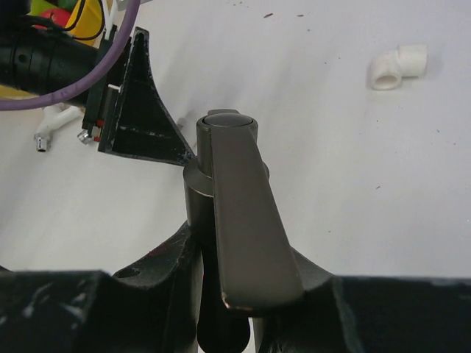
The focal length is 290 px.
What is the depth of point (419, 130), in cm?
33.0
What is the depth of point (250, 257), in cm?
5.5
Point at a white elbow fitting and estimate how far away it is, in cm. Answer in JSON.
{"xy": [406, 62], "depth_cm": 33.0}
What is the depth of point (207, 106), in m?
0.428
